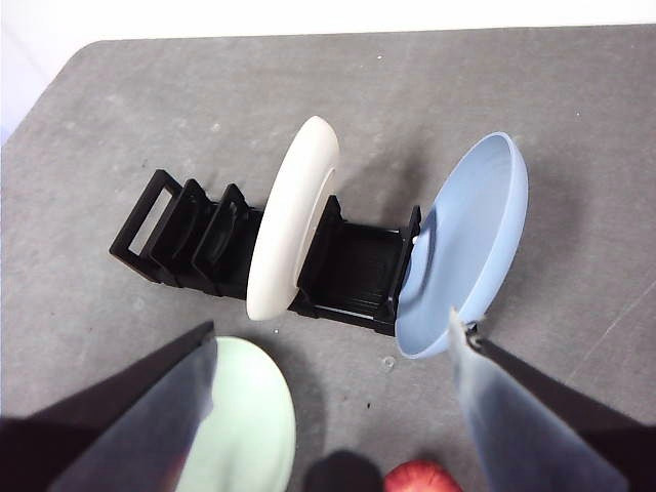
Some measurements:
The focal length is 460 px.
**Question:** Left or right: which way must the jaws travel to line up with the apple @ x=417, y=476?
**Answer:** right

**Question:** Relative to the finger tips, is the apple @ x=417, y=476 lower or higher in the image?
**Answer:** lower

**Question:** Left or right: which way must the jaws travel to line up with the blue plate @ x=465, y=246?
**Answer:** right

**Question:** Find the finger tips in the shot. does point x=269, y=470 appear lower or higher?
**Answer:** lower

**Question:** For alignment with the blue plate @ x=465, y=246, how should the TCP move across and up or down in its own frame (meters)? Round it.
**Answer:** right 0.11 m, then down 0.07 m

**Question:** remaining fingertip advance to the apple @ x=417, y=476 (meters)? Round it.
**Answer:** 0.14 m

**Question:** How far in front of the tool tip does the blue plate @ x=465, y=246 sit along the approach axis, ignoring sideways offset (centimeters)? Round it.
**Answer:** 25 cm

